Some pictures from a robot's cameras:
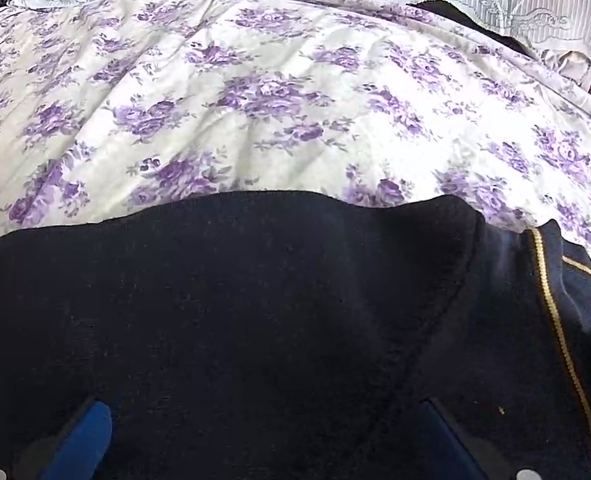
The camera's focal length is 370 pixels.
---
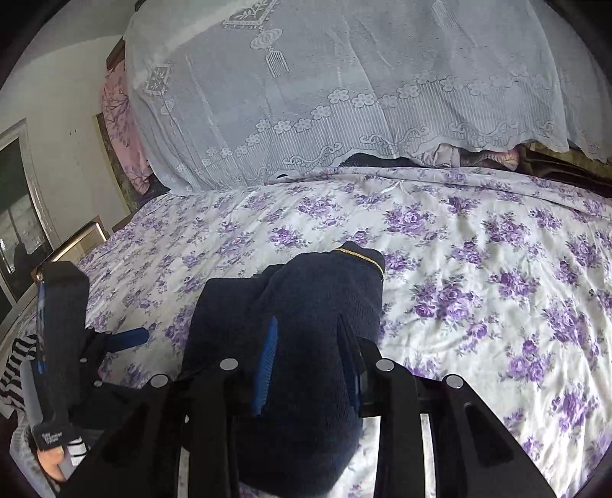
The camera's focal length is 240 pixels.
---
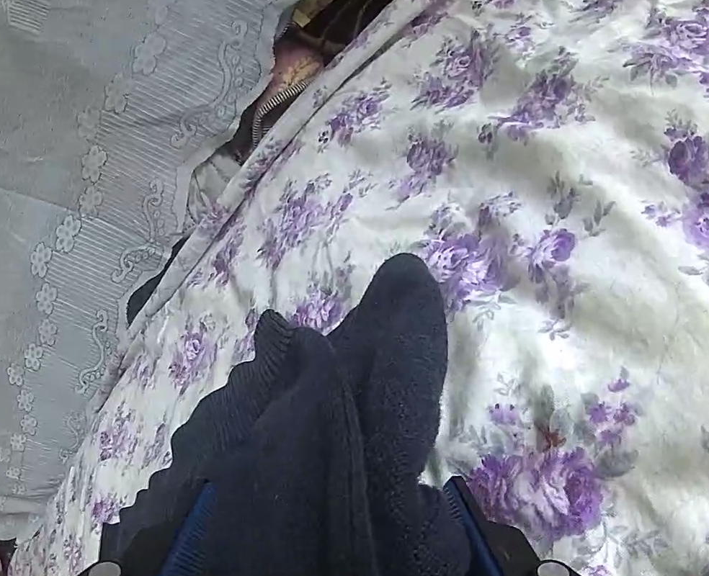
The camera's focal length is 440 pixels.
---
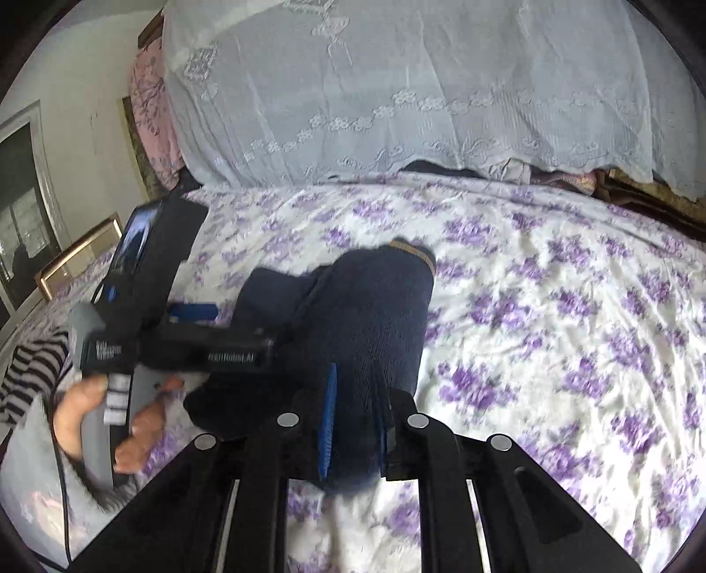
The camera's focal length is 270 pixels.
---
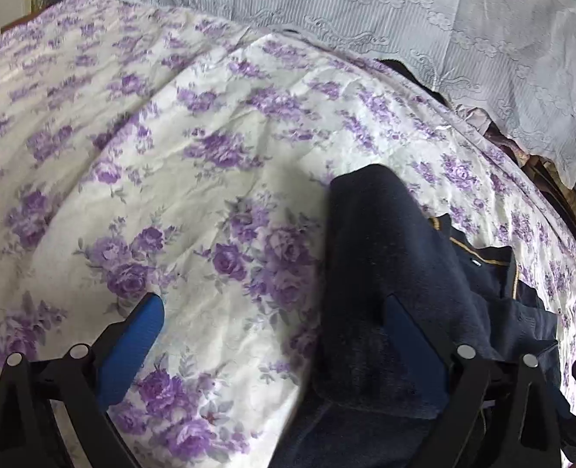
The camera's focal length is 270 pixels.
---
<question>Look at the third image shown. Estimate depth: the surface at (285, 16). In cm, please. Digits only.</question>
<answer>43.0</answer>
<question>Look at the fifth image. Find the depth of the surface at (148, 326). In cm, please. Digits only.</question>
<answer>8.9</answer>
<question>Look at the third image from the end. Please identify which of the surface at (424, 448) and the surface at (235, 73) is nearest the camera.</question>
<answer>surface at (424, 448)</answer>
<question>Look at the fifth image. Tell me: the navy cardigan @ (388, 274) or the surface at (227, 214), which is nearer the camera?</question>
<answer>navy cardigan @ (388, 274)</answer>
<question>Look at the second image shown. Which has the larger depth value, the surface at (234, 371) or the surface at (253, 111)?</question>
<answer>surface at (253, 111)</answer>
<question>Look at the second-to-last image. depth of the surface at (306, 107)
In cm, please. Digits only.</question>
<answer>55.5</answer>
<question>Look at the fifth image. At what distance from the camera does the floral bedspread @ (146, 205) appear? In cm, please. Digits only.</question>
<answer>13.7</answer>
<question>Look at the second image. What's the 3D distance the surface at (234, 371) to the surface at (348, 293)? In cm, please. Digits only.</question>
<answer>13.1</answer>
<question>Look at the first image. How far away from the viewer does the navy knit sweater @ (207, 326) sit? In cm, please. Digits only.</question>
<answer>11.9</answer>
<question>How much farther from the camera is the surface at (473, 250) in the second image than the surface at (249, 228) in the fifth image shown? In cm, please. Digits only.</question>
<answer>9.9</answer>
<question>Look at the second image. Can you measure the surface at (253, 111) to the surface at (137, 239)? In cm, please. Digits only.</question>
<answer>51.0</answer>
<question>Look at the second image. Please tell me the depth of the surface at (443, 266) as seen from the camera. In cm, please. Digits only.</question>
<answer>24.3</answer>
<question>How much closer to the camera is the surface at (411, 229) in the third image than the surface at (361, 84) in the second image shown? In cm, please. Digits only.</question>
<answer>21.7</answer>
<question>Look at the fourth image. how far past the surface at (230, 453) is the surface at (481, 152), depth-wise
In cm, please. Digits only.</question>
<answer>39.5</answer>
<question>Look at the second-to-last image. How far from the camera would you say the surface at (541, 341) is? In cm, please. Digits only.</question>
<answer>19.9</answer>
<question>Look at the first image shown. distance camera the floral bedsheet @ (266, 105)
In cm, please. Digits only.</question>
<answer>22.2</answer>
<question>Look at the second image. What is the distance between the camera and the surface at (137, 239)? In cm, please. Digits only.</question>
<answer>58.0</answer>
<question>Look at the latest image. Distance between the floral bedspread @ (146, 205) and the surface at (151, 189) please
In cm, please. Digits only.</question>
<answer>1.3</answer>
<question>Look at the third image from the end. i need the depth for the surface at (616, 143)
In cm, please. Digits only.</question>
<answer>12.7</answer>
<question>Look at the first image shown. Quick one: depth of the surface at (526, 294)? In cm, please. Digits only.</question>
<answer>15.6</answer>
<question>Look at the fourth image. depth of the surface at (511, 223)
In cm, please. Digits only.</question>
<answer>33.7</answer>
